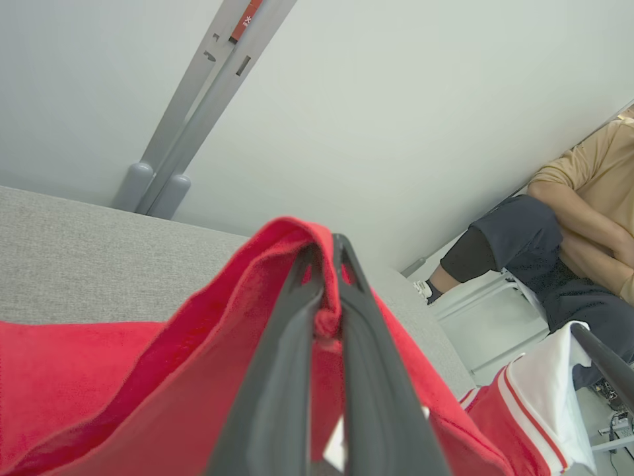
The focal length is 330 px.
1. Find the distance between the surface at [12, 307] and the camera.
21.0 cm
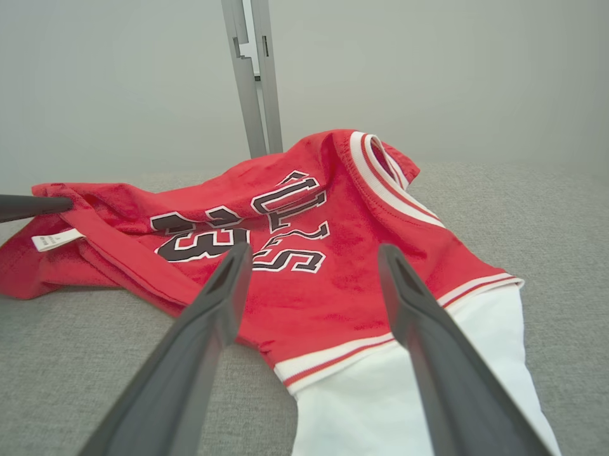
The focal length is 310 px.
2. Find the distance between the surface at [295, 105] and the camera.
65.4 cm
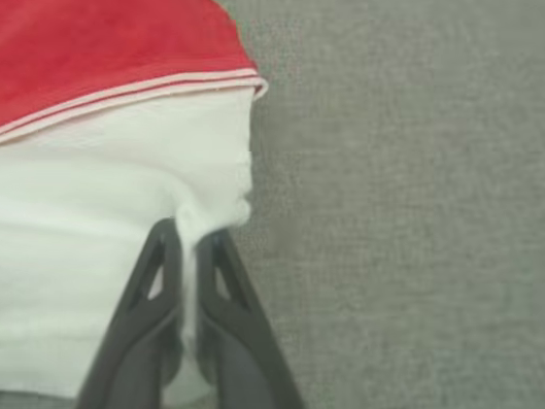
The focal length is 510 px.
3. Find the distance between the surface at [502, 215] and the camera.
18.0 cm
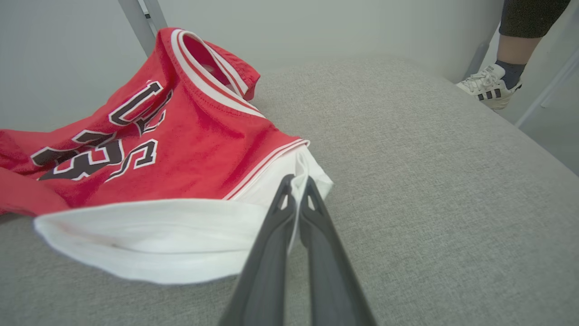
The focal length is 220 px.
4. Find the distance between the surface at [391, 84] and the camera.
31.5 cm
